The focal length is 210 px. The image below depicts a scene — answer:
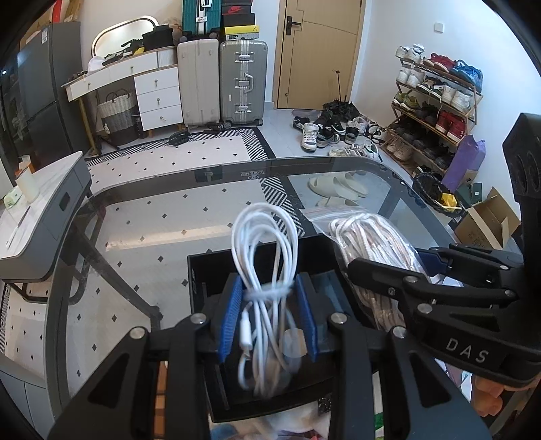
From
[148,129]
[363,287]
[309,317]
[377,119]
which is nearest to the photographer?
[309,317]

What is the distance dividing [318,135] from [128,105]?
1.490 metres

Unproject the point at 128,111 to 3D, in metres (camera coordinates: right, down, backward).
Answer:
(-1.115, -0.903, -1.186)

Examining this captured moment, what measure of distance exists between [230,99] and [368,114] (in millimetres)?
1437

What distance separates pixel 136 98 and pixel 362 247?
5.956ft

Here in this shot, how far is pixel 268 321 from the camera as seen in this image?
87mm

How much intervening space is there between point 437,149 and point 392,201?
1174 millimetres

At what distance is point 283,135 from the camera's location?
146.9 cm

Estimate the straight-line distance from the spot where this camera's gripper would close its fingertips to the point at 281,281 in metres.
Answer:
0.025

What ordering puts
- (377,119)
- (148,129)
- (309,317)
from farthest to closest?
(377,119), (148,129), (309,317)

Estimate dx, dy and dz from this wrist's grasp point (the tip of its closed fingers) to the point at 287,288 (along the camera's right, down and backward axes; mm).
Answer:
(10, -2, 27)

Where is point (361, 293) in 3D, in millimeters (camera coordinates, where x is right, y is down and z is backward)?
(65, 48, -129)

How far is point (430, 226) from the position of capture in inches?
12.90

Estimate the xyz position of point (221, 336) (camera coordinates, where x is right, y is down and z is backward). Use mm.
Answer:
(-18, 42, -68)

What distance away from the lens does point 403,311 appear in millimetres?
78

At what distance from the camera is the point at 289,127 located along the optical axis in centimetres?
160.1

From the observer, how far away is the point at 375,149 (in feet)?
3.949

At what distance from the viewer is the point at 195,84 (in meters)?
1.179

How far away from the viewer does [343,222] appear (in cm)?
14.7

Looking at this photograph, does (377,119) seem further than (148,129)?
Yes

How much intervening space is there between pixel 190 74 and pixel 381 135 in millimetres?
1626

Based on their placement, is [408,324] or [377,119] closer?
[408,324]

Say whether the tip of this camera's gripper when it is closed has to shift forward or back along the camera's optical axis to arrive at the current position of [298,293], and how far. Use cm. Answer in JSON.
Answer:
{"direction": "back", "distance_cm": 3.1}

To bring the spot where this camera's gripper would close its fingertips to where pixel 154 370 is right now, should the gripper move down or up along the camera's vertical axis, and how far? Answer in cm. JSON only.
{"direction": "down", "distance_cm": 2.1}

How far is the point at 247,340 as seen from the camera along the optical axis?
8.0cm

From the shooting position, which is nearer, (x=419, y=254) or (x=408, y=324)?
(x=408, y=324)

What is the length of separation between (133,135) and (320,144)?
1.516 metres
